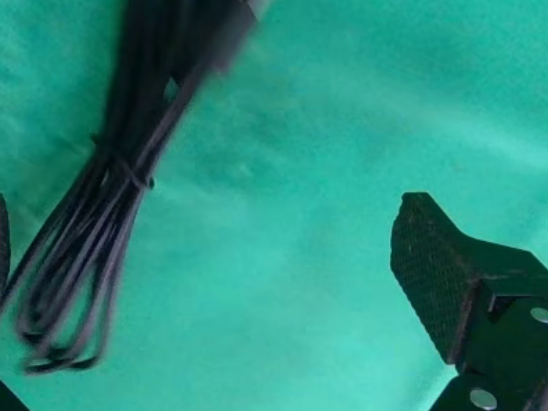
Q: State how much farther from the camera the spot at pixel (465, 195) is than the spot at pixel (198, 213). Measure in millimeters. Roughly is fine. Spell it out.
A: Thirty-five millimetres
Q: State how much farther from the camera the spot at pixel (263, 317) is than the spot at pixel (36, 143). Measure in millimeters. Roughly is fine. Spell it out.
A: Fifty-six millimetres
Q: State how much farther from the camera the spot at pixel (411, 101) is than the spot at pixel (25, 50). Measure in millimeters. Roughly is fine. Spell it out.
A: Forty-nine millimetres
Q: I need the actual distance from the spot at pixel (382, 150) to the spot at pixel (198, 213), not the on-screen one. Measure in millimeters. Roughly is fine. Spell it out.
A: Fifty-seven millimetres
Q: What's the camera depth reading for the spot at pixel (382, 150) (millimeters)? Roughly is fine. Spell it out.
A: One hundred eighty-four millimetres
